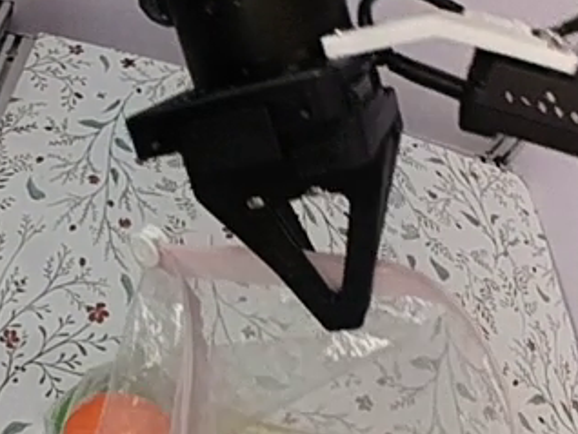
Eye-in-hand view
The z-distance from the camera to the surface at (44, 42) is 66 cm.
The z-distance from the camera to the surface at (473, 202) is 80 cm.
The z-distance from the camera to the surface at (491, 118) is 17 cm.
The z-distance from the camera to the surface at (251, 40) is 18 cm.
The z-distance from the camera to the surface at (119, 95) is 66 cm.
The z-distance from the camera to the surface at (562, 227) is 80 cm.
The depth of the surface at (340, 86) is 16 cm.
The straight-line distance between the surface at (562, 227) and the surface at (119, 95) is 60 cm.
